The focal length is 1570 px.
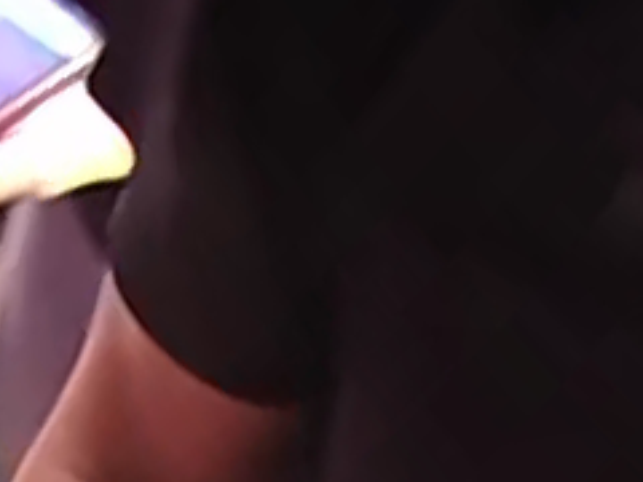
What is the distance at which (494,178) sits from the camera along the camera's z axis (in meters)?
0.245

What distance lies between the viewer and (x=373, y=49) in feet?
0.826

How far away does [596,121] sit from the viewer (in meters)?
0.233

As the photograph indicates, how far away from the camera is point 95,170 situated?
1.848ft

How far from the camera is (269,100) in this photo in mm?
285

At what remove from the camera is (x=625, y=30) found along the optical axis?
0.739 ft

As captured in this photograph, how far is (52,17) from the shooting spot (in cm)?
59.7

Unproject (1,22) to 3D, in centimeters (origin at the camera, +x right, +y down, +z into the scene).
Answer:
(-12.1, -8.3, 59.0)

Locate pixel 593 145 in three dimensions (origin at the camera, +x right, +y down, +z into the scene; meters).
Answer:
(0.039, -0.014, 0.234)

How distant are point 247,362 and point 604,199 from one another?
132 mm

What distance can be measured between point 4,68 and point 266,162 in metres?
0.307

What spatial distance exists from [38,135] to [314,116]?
0.301 meters

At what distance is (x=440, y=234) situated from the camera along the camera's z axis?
25.7 centimetres

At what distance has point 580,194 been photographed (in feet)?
0.783

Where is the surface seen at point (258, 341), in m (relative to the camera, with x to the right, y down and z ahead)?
(-0.014, 0.022, 0.340)
